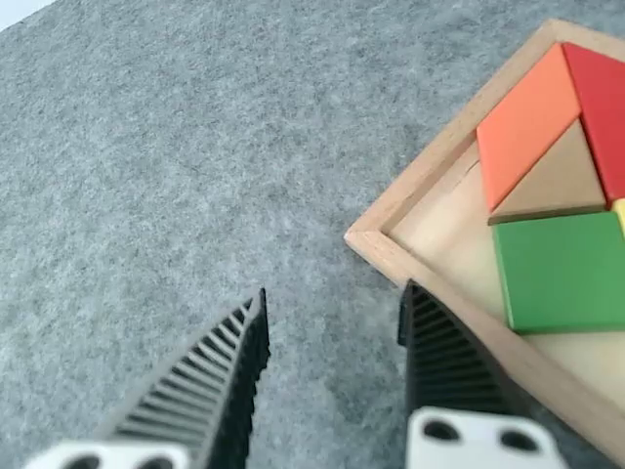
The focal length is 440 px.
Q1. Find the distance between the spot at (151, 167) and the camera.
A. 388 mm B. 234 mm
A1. B

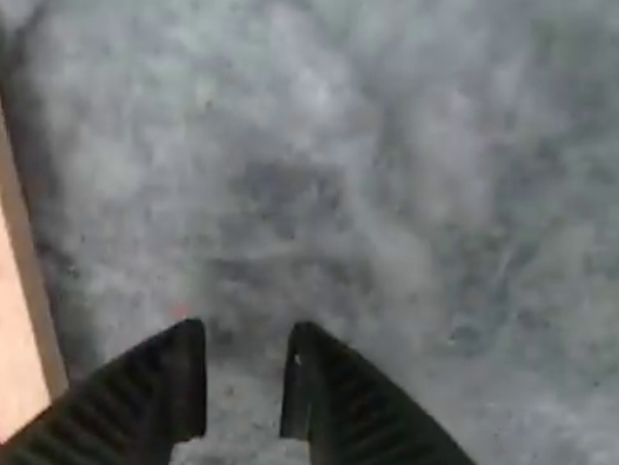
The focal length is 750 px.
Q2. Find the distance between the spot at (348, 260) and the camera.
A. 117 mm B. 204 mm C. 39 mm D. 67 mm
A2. A

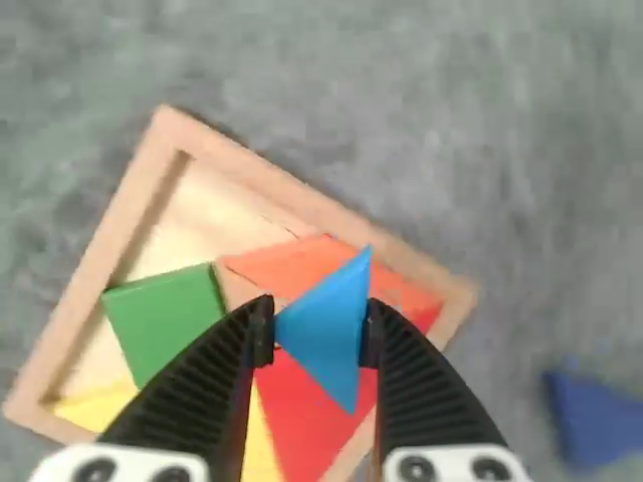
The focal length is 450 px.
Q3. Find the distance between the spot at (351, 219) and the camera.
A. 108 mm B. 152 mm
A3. B

